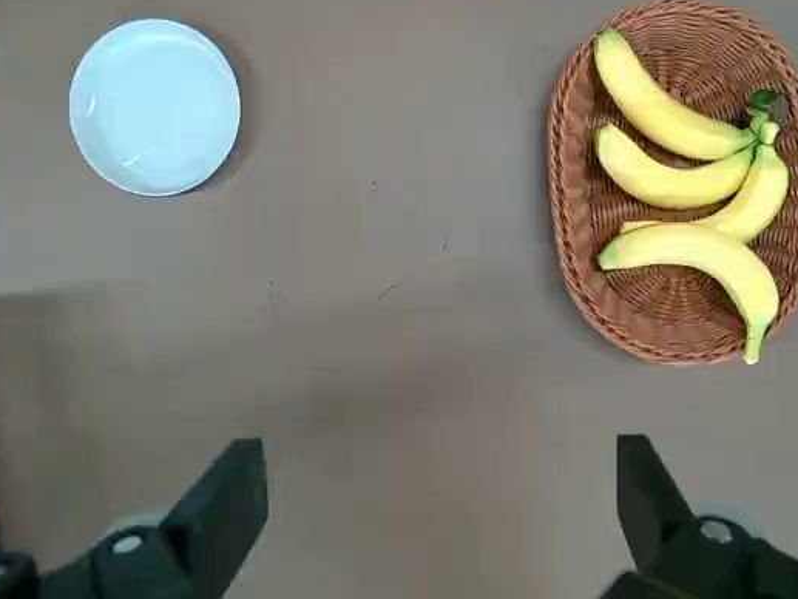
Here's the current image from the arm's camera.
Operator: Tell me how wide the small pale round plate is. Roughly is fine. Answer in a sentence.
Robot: I'd say 7 inches.
